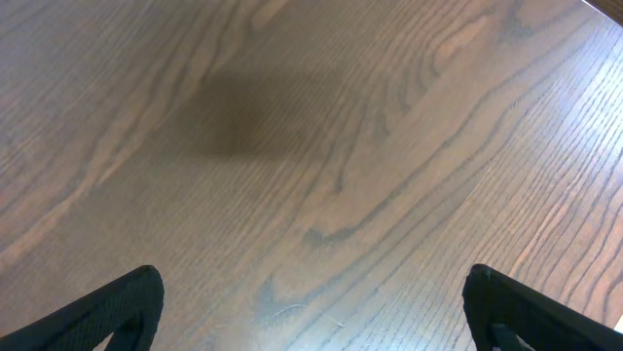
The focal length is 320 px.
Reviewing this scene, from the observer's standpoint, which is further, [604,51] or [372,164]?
[604,51]

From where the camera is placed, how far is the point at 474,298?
8.8cm

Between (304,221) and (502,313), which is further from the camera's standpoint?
(304,221)

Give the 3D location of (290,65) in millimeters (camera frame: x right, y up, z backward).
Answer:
(-19, 114, -333)

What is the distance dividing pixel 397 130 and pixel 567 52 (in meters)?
0.215

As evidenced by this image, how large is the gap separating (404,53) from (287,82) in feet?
0.428

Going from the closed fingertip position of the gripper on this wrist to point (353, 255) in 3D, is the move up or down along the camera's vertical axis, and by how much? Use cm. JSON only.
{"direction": "down", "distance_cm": 4.1}

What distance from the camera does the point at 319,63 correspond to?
1.099ft

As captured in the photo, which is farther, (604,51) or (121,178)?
(604,51)

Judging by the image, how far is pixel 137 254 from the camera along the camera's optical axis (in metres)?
0.291

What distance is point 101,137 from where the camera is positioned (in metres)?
0.313

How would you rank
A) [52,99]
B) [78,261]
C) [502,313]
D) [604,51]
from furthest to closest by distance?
[604,51], [52,99], [78,261], [502,313]

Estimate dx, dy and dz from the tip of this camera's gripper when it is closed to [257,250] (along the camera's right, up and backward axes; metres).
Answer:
(-0.047, -0.036, -0.199)

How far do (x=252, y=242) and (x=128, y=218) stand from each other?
121mm

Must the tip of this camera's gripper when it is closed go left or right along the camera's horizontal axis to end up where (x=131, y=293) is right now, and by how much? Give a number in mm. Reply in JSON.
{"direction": "left", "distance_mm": 46}

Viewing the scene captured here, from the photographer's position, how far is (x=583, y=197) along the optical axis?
311mm

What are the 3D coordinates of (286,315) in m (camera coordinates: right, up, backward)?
(-0.020, -0.127, -0.283)

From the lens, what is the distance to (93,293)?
74 millimetres

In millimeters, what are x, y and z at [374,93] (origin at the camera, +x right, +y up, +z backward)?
(68, 84, -329)

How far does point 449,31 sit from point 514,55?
7.5cm

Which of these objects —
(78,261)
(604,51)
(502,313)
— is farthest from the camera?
(604,51)

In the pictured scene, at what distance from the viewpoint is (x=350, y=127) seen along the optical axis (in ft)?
1.053

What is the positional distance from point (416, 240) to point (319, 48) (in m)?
0.221

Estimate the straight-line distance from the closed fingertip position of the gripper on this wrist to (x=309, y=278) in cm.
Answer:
20.4

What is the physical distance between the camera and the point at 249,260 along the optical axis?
11.50 inches

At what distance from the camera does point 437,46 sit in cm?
34.2

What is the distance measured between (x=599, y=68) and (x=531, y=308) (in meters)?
0.409
